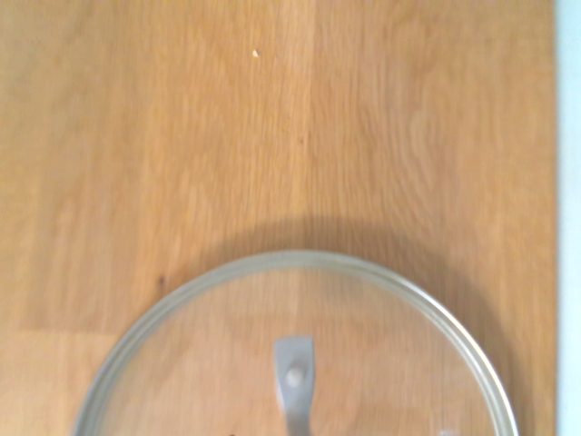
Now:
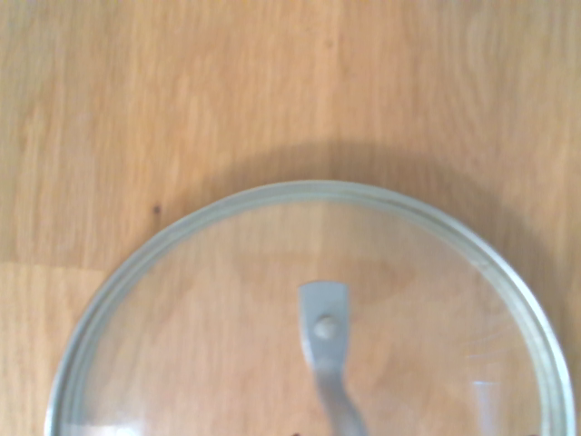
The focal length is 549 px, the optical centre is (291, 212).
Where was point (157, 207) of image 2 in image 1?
[162, 278]
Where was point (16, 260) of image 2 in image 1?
[46, 328]
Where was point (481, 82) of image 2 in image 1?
[424, 165]
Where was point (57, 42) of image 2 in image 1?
[85, 150]
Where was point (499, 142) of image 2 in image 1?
[444, 213]
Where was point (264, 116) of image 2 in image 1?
[249, 200]
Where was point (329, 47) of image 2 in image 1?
[300, 144]
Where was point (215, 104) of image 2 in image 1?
[210, 191]
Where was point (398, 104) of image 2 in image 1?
[358, 186]
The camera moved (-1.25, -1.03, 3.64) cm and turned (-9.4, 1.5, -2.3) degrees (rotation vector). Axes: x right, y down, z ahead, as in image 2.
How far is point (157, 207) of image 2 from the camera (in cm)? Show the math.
Same point in image 1: (162, 278)
Lens distortion: small
Corrected for the turn = (162, 278) rotated by (9.4, -1.5, 2.3) degrees = (147, 182)
Parallax in y = 182 - 207 = -25 px
Pixels from centre = 182 - 212 = -30 px
Depth = (focal length · move down - pixels from centre · move ahead) / parallax = (549 · (-1.03) - (-30) · 3.64) / (-25) = (-565.47 - (-109.2)) / (-25) = -456.27 / (-25) = 18.3 cm
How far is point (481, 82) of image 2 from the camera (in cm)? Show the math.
Same point in image 1: (424, 165)
Lens distortion: small
Corrected for the turn = (424, 165) rotated by (9.4, -1.5, 2.3) degrees = (416, 78)
Parallax in x = 416 - 481 = -65 px
Pixels from centre = 416 - 291 = 125 px
Depth = (focal length · move right - pixels from centre · move ahead) / parallax = (549 · (-1.25) - 125 · 3.64) / (-65) = (-686.25 - 455) / (-65) = -1141.25 / (-65) = 17.6 cm
